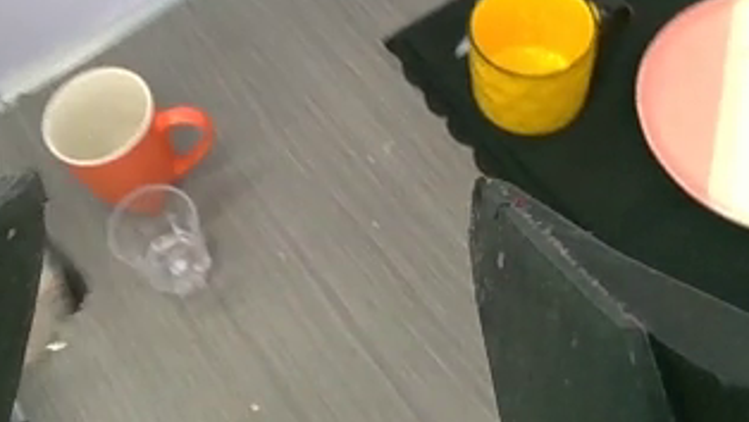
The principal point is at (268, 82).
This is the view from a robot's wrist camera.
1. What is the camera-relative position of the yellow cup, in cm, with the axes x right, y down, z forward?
(19.9, -3.9, 70.2)
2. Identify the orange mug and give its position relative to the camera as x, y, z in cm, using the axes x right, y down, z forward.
(-12.3, 3.6, 69.9)
